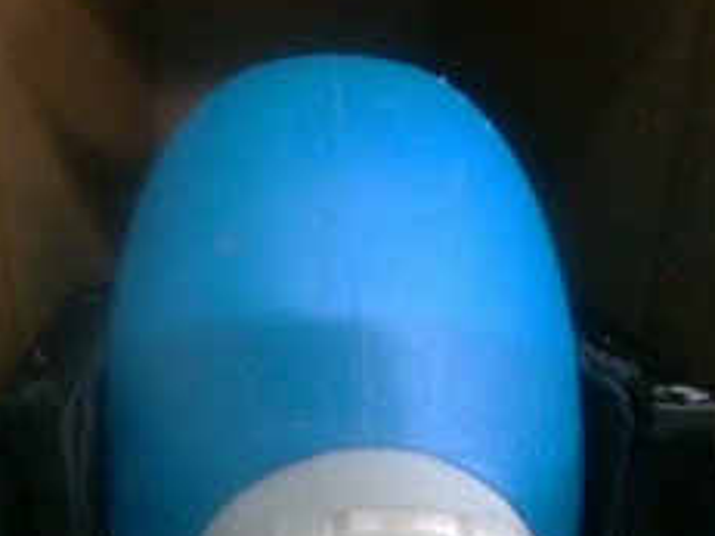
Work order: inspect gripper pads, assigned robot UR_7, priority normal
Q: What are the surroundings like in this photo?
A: It is a dim space with brown, wood-like surfaces and deep shadows.
Q: Estimate how far from the lens pixel (x=676, y=382) is. Answer in cm.
A: 7.8 centimetres
Q: depth from camera for pixel (x=688, y=416)
Answer in cm.
A: 7.4 centimetres
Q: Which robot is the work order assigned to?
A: The work order is assigned to robot UR_7.
Q: What's the extra depth of pixel (x=35, y=32) beyond pixel (x=502, y=469)? Answer in cm.
A: 2.8 centimetres
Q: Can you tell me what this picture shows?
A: A close-up of a smooth, rounded blue object with a pale grey-white part at the bottom, with dark parts on either side and brown surfaces behind it.
Q: Guess how far the blue bottle @ (x=345, y=314) is from the lens. Answer in cm.
A: 7.1 centimetres
